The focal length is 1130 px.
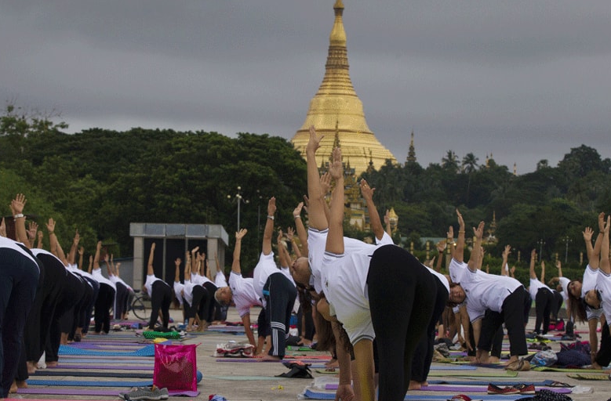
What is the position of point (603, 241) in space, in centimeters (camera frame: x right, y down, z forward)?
(397, 55, 1502)

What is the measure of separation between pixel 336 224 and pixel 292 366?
5369 millimetres

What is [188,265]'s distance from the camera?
26.3 m

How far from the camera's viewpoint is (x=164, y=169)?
62.9 m

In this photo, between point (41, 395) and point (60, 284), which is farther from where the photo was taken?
point (60, 284)

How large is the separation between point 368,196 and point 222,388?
8.98ft

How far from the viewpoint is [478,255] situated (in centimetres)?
1688

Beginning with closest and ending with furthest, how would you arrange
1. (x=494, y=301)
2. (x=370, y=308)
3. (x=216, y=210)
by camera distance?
1. (x=370, y=308)
2. (x=494, y=301)
3. (x=216, y=210)

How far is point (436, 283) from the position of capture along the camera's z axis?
8.32 meters

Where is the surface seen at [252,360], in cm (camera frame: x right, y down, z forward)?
(-75, 230, 1625)

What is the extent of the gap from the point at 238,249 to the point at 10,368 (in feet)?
28.5

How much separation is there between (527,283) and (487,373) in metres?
46.5

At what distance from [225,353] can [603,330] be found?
556 cm

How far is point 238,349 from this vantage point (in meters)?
17.2

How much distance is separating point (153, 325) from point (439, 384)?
1267 centimetres

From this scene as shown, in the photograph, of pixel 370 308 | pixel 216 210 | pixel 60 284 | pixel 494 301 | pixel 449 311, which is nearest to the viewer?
pixel 370 308

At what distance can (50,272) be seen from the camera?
39.8 feet

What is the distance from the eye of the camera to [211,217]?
60.9 meters

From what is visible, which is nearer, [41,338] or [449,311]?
[41,338]

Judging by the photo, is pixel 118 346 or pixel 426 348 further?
pixel 118 346

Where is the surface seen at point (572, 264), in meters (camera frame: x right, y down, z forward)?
(18.80, 4.51, 79.56)

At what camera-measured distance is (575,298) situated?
16930mm

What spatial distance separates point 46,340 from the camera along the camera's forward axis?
13575 mm
